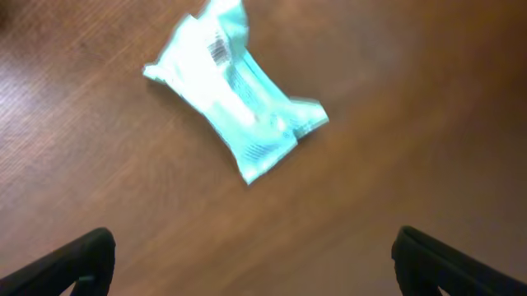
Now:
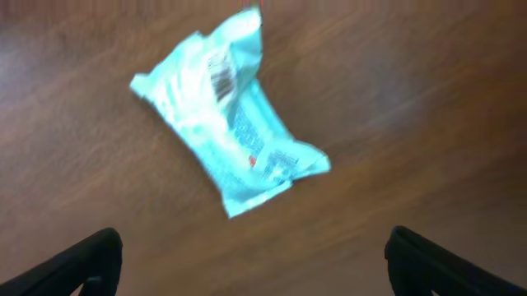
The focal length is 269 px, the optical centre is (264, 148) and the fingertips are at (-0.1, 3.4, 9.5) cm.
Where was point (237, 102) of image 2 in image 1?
[234, 69]
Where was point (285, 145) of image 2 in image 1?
[284, 105]
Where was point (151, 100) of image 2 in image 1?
[163, 79]
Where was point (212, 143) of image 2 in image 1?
[218, 104]
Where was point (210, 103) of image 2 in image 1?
[211, 68]
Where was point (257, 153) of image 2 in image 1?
[260, 112]
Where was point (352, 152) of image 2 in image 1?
[347, 104]
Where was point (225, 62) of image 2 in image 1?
[217, 36]
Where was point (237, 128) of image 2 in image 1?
[239, 91]
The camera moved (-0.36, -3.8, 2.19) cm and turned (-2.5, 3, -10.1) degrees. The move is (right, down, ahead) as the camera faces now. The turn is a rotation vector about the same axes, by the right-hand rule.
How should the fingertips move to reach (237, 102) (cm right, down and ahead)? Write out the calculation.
Same point in image 1: (234, 69)
Lens distortion: small
Without the rotation = (234, 69) rotated by (2.5, -3, 10.1) degrees = (235, 50)
Shift in y = 50 - 102 = -52 px
Pixels from centre = 50 - 148 = -98 px
Depth = (focal length * move down - pixels from centre * move ahead) / shift = (269 * (-3.8) - (-98) * 2.19) / (-52) = (-1022.2 - (-214.62)) / (-52) = -807.58 / (-52) = 15.5 cm
Right of the camera = (x - centre x) * depth / focal length = (237 - 264) * 15.5 / 269 = -1.6 cm
Down from the camera = (y - centre y) * depth / focal length = (102 - 148) * 15.5 / 269 = -2.7 cm
From the fingertips = (right, down, depth) - fingertips = (-1.6, -2.7, 15.5) - (-0.1, 3.4, 9.5) = (-1.5, -6.1, 6.0) cm
Between the fingers? no
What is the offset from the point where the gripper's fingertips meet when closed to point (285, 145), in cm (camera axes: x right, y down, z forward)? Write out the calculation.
Same point in image 1: (284, 105)
Lens distortion: small
Without the rotation = (284, 105) rotated by (2.5, -3, 10.1) degrees = (278, 96)
Shift in y = 96 - 145 = -49 px
Pixels from centre = 96 - 148 = -52 px
Depth = (focal length * move down - pixels from centre * move ahead) / shift = (269 * (-3.8) - (-52) * 2.19) / (-49) = (-1022.2 - (-113.88)) / (-49) = -908.32 / (-49) = 18.5 cm
Right of the camera = (x - centre x) * depth / focal length = (285 - 264) * 18.5 / 269 = 1.4 cm
Down from the camera = (y - centre y) * depth / focal length = (145 - 148) * 18.5 / 269 = -0.2 cm
From the fingertips = (right, down, depth) - fingertips = (1.4, -0.2, 18.5) - (-0.1, 3.4, 9.5) = (1.5, -3.6, 9.0) cm
Between the fingers? no
